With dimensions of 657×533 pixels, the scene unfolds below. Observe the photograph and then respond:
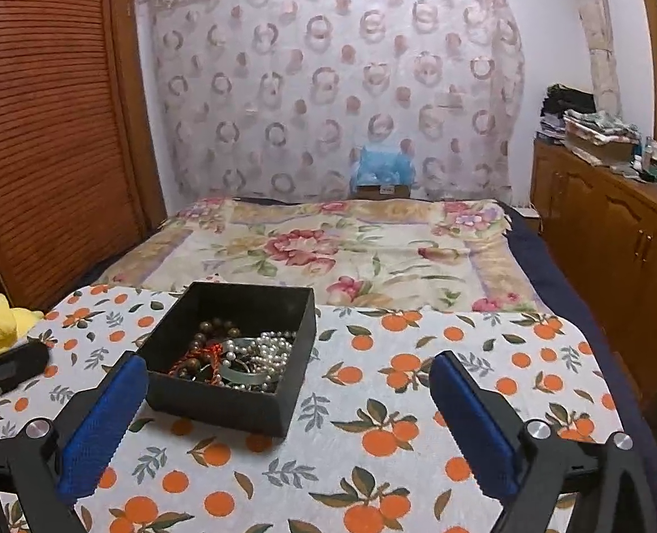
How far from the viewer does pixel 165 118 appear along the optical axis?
2025 millimetres

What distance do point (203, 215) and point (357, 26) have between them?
1.398 m

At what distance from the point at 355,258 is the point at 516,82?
1.600 meters

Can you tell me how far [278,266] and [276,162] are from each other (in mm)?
1250

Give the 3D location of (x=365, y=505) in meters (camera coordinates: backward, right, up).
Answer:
(-0.193, 0.029, -0.159)

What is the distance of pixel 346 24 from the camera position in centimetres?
166.4

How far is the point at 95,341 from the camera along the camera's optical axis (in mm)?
340

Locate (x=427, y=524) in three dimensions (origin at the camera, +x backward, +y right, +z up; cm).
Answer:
(-17.5, 7.0, -16.7)

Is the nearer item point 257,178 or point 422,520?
point 422,520

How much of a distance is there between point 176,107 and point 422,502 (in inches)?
94.76

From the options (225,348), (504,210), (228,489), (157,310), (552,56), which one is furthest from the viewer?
(552,56)

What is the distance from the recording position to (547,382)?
10.41 inches

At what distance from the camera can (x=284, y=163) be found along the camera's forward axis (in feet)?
6.943

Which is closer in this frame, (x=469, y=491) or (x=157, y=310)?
(x=469, y=491)

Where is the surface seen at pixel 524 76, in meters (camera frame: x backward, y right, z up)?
(-1.639, 1.229, 1.126)

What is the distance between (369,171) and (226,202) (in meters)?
0.923

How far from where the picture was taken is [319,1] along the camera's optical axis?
160.4cm

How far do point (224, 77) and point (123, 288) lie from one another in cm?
190.8

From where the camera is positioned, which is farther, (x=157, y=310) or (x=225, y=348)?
(x=157, y=310)

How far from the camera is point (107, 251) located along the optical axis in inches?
43.74

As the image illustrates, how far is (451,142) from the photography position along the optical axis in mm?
1905

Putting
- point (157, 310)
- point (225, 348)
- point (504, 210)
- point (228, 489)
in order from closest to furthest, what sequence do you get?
point (228, 489) → point (225, 348) → point (157, 310) → point (504, 210)

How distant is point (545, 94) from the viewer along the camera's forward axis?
1.657 metres
